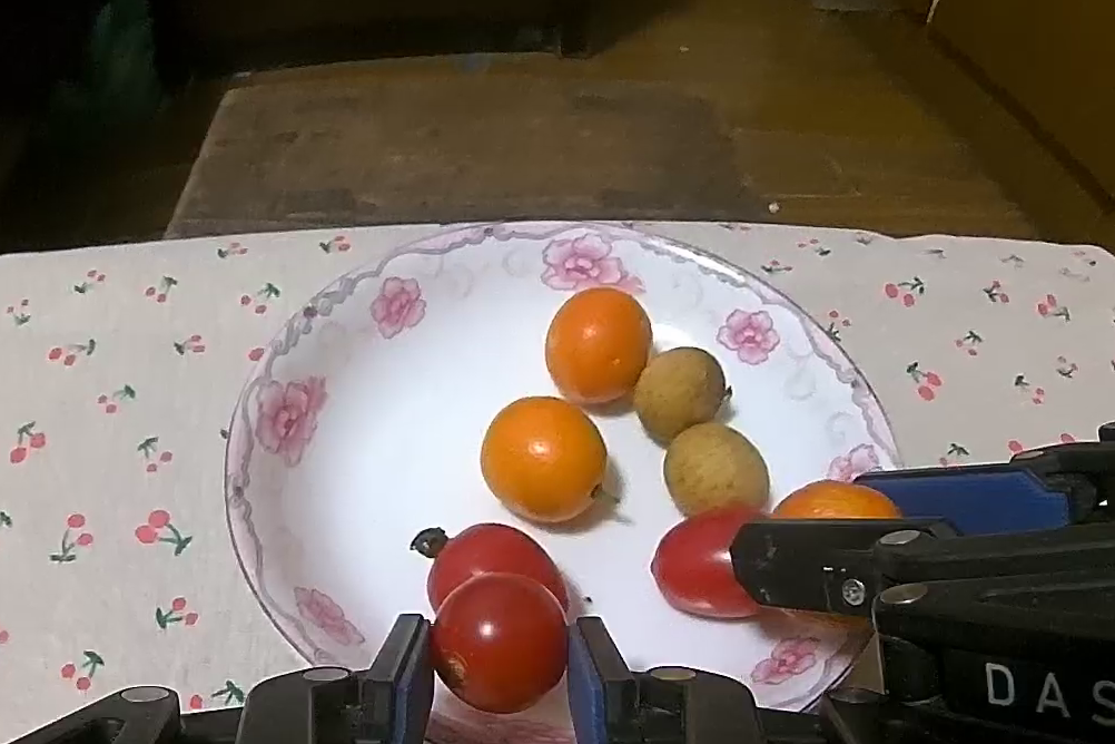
Query: Which side of the small brownish-yellow mottled fruit at (711, 461) is the inner side, facing the red cherry tomato at (501, 627), in the image, right or left? Return JSON.
Result: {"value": "left"}
Query: If the small brownish-yellow mottled fruit at (711, 461) shifted slightly right in the frame, would the horizontal distance between the small brownish-yellow mottled fruit at (711, 461) and the red cherry tomato at (501, 627) shrink? Return JSON.
Result: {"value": "no"}
Query: Pulled directly away from the camera, would the red cherry tomato at (501, 627) lead the way ahead of the small brownish-yellow mottled fruit at (711, 461)? Return JSON.
Result: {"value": "no"}
